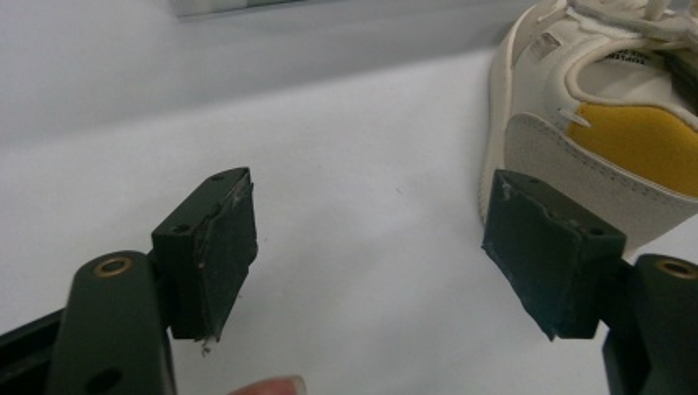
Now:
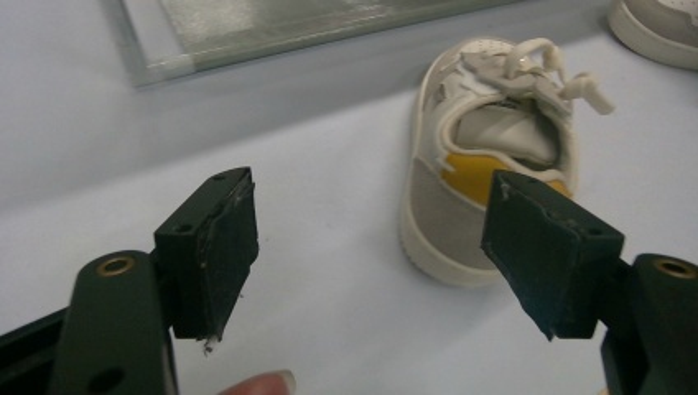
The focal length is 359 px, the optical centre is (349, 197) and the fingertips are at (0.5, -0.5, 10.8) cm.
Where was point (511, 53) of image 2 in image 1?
out of view
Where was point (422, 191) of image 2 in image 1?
[529, 153]
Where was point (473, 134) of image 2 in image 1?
[595, 90]
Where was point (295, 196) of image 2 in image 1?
[359, 154]
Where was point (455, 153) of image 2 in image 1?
[592, 104]
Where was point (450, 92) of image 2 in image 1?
[564, 39]
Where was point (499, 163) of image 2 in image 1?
[668, 114]
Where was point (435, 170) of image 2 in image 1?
[555, 126]
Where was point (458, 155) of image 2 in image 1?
[598, 105]
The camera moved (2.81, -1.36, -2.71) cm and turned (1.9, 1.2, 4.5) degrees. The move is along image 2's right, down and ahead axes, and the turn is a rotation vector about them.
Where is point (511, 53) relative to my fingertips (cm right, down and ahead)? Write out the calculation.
Same point in image 1: out of view, so can't triangulate
Estimated depth ~ 15.7 cm
Right of the camera ~ 7.2 cm
Down from the camera ~ -6.4 cm
From the fingertips = (right, down, depth) - fingertips = (7.2, -6.4, 15.7) - (0.5, -0.5, 10.8) = (6.7, -5.9, 4.9) cm
Is that point where the fingertips would close? no
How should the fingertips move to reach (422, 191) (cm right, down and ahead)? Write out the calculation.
Same point in image 1: (529, 153)
Lens distortion: small
With the camera's turn undone = (529, 153) rotated by (-1.9, -1.2, -4.5) degrees = (516, 152)
Shift in x = 516 - 422 = 94 px
Pixels from centre = 516 - 349 = 167 px
Depth = (focal length * move right - pixels from centre * move ahead) / shift = (359 * 2.81 - 167 * (-2.71)) / 94 = (1008.79 - (-452.57)) / 94 = 1461.36 / 94 = 15.5 cm
Right of the camera = (x - centre x) * depth / focal length = (422 - 349) * 15.5 / 359 = 3.2 cm
Down from the camera = (y - centre y) * depth / focal length = (191 - 197) * 15.5 / 359 = -0.3 cm
From the fingertips = (right, down, depth) - fingertips = (3.2, -0.3, 15.5) - (0.5, -0.5, 10.8) = (2.7, 0.2, 4.7) cm
Is that point where the fingertips would close? no
